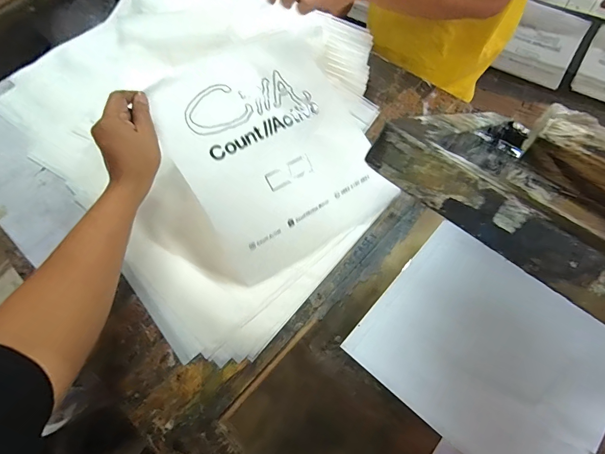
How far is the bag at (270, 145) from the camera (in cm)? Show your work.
Edges: (144, 221), (345, 102)
Physical size ≈ 34.7 cm
Size in pixels = √((345 - 144)² + (221 - 102)²) = 234 px
Focal length ≈ 360 px
Depth = focal length × physical size / size in pixels = 360 × 34.7 / 234 = 53.4 cm
